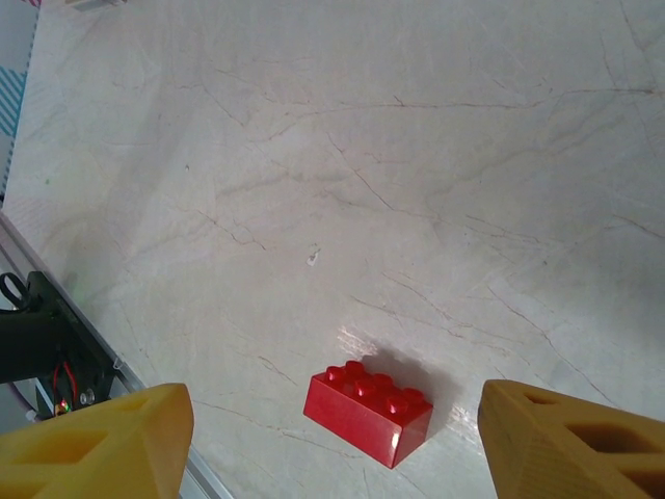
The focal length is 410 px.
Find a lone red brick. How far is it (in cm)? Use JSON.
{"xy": [369, 415], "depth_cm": 16.8}
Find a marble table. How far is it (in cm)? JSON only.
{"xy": [313, 156], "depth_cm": 23.1}
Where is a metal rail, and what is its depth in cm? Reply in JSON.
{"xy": [79, 314], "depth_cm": 39.8}
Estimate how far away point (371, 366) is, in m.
0.203
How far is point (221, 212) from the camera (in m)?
0.276
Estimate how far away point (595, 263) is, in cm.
14.9
